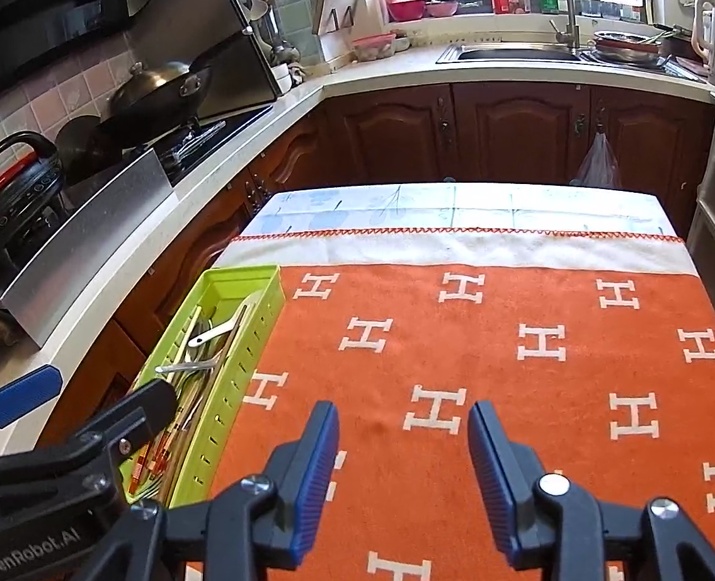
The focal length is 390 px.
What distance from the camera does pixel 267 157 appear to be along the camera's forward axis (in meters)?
0.789

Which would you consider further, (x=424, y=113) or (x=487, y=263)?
(x=424, y=113)

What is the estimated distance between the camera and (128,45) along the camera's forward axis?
865 mm

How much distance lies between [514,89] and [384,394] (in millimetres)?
853

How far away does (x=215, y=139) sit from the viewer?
0.775 metres

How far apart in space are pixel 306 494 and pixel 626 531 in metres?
0.073

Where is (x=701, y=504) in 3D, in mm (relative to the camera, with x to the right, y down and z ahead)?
(257, 162, 169)

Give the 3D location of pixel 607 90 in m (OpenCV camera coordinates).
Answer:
(0.604, -0.518, 0.719)

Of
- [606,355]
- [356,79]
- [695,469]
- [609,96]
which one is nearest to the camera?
[695,469]

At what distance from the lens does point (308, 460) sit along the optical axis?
0.293ft

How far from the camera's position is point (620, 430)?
0.242m

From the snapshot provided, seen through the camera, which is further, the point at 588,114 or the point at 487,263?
the point at 588,114

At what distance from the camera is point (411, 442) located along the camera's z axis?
11.49 inches

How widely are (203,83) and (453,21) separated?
0.972 metres

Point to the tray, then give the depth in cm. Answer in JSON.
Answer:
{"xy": [241, 280], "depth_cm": 46.7}

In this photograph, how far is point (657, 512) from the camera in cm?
5.4

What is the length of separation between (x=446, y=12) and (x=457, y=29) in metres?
0.087

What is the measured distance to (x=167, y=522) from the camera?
6.8 cm
